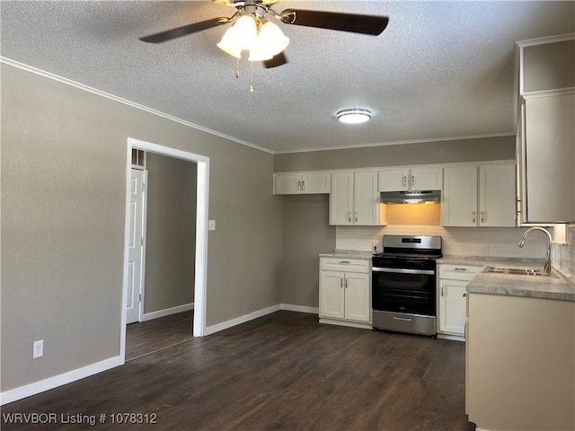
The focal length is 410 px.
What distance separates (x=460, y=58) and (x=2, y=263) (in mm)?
3382

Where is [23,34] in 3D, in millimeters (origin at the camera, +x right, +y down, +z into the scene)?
(-1585, -1088, 2453)

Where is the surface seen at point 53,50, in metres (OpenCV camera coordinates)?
(-1.54, -1.08, 2.68)

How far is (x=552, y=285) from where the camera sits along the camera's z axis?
245 cm

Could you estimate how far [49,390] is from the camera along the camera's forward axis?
3049mm

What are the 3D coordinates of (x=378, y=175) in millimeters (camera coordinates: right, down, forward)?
(1195, -524, 5348)

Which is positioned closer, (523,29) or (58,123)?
(523,29)

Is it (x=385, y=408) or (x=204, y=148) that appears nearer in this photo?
(x=385, y=408)

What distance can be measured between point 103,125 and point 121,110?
0.25m

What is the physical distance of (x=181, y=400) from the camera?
2.92 metres

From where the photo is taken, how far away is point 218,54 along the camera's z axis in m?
2.69

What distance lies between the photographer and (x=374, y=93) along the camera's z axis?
340 centimetres

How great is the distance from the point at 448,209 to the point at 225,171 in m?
2.74

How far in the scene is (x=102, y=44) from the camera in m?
2.58

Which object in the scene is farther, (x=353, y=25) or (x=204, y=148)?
(x=204, y=148)

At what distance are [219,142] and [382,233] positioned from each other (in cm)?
248

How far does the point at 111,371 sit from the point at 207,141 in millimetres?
2580

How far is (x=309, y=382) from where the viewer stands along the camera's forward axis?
329cm

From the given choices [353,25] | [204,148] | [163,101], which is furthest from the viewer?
[204,148]

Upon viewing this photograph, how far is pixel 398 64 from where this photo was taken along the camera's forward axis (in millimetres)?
2781

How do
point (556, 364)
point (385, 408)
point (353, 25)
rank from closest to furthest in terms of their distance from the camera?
point (353, 25), point (556, 364), point (385, 408)

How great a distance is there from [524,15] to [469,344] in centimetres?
186

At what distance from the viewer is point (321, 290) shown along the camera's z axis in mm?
5418
